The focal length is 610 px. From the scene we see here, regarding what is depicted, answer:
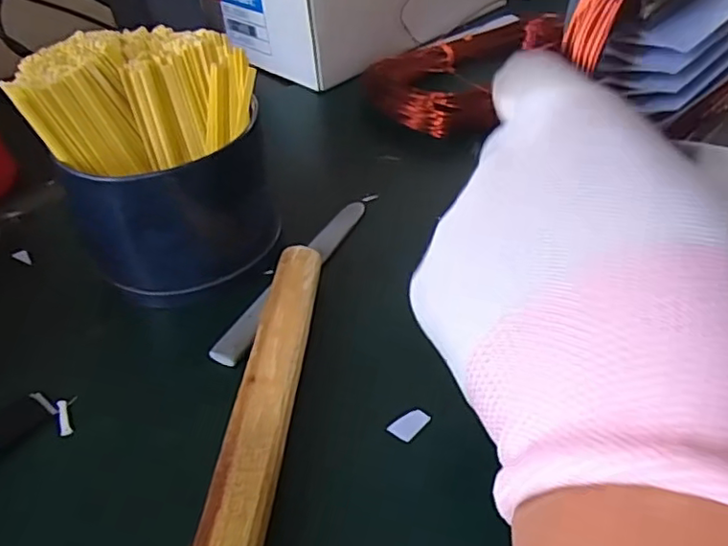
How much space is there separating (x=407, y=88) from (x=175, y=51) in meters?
0.171

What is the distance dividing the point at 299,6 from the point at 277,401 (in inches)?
12.15

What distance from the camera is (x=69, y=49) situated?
0.293m

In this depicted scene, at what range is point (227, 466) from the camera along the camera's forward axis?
216mm

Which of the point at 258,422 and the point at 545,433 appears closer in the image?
the point at 545,433

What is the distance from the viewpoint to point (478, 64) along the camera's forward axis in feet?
1.603

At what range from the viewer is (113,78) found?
0.944 feet

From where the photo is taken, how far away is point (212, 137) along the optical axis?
0.991 feet

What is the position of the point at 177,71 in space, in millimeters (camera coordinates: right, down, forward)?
(-92, -100, 301)

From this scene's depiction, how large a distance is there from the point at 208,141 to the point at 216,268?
0.208ft

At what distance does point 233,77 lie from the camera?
305 mm

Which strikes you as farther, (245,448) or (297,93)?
(297,93)

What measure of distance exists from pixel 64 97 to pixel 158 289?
0.096 meters

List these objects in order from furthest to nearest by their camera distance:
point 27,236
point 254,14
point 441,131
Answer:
point 254,14 → point 441,131 → point 27,236

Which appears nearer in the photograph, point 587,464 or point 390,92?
point 587,464

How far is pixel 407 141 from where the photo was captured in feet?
1.371

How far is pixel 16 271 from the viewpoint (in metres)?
0.336

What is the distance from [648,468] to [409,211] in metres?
0.314

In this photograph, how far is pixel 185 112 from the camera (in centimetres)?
29.9

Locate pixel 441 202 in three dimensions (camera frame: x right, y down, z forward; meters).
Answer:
(0.053, -0.048, 0.416)

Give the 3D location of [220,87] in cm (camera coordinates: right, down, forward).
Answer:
(-7.2, -9.3, 30.5)

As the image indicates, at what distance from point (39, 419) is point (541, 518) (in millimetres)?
212

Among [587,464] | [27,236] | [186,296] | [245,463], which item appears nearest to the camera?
[587,464]
